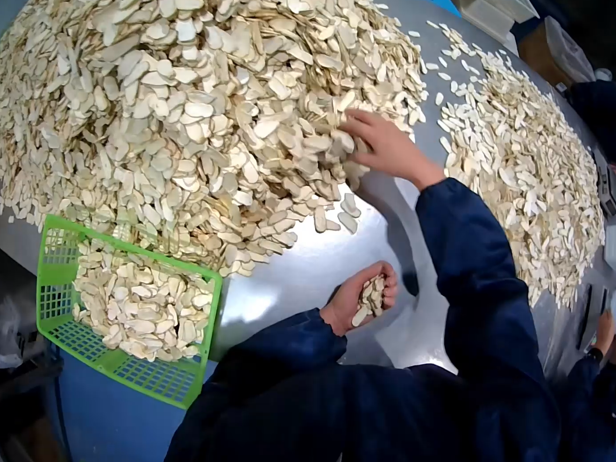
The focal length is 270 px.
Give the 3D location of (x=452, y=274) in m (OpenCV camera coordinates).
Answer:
(0.198, 0.059, 0.334)

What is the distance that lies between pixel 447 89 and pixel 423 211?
0.401 meters

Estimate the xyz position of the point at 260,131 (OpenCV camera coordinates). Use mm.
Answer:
(-66, -138, 358)

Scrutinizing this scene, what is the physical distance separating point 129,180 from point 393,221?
0.435 m

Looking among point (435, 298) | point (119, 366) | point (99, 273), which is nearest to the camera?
point (119, 366)

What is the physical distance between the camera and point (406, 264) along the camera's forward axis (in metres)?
0.459

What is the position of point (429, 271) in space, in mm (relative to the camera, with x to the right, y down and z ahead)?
(222, 73, 463)

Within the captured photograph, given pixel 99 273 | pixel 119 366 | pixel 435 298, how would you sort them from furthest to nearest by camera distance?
pixel 435 298, pixel 99 273, pixel 119 366

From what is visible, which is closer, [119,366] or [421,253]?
[119,366]

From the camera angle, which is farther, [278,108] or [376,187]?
[376,187]

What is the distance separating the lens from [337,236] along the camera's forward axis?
1.487 feet

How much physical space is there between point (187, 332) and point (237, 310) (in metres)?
0.092

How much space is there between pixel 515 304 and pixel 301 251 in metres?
0.332

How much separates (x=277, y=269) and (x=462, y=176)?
0.401 metres

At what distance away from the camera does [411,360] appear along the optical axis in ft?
1.468

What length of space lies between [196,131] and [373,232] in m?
0.320

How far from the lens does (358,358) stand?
43.5cm

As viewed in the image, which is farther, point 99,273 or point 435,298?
point 435,298

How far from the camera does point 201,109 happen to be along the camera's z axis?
0.268 m

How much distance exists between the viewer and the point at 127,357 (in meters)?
0.355

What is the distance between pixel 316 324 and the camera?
378mm

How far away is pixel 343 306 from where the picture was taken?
0.390 m

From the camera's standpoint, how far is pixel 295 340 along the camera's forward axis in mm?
362
